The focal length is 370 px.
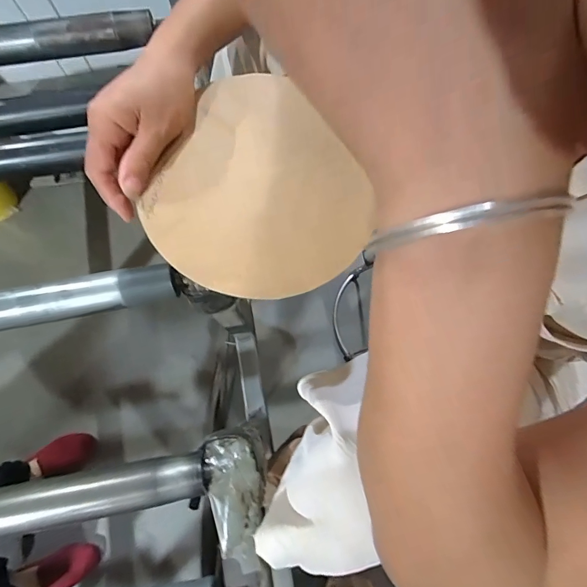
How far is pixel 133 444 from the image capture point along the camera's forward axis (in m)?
0.959

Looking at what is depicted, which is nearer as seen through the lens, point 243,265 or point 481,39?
point 481,39

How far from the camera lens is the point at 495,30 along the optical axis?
79mm

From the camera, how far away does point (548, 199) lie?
0.091 metres

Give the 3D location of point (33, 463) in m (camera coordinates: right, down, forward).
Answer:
(-0.626, 0.409, 0.894)

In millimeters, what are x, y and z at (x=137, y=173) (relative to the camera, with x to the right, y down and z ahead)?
(-119, -91, 281)

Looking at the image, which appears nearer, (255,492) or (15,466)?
(255,492)

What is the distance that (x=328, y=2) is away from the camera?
0.090m

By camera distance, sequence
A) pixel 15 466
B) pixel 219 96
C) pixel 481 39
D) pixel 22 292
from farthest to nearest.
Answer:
pixel 15 466 → pixel 22 292 → pixel 219 96 → pixel 481 39

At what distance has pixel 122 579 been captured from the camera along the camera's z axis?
0.878 meters

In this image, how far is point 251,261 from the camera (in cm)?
28.8

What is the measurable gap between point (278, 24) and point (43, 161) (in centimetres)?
42.0

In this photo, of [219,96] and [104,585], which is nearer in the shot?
[219,96]

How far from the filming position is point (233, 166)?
0.301 meters

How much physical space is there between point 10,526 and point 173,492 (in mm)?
142

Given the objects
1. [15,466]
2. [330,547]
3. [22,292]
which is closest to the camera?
[330,547]

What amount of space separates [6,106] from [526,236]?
1.784ft

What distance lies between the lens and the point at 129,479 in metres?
0.333

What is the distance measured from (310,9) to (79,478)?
39.2 centimetres

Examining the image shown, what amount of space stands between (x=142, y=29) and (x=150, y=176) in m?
0.305

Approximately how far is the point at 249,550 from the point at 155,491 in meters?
0.101

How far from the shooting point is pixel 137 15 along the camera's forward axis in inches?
17.88

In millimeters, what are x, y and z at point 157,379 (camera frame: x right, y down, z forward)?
(-372, 236, 1014)
